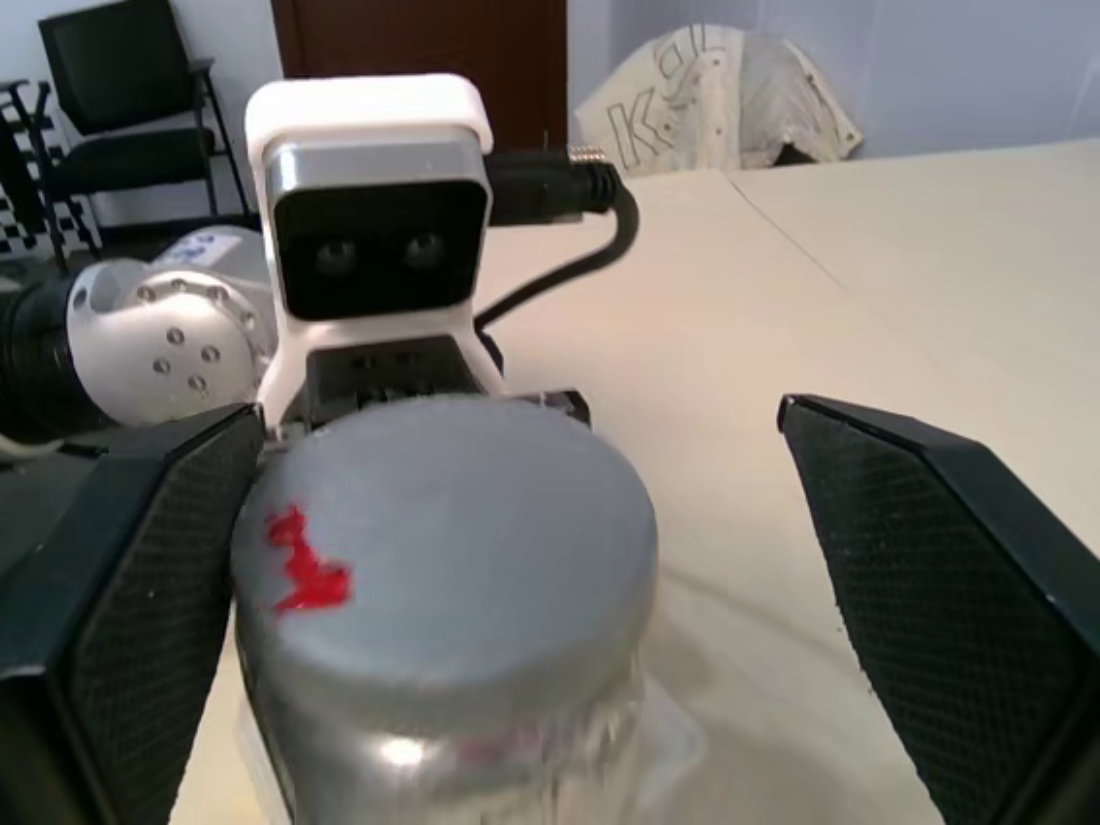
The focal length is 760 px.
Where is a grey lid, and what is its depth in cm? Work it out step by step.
Position in the image: (490, 525)
Edges: (233, 566), (655, 566)
Apparent size = 655 − 233 = 422 px
Actual size ≈ 4.6 cm
Distance from the camera = focal length × actual size / apparent size = 760 × 4.6 / 422 = 8.3 cm
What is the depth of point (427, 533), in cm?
8.2
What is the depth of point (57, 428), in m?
0.273
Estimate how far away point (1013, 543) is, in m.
0.063
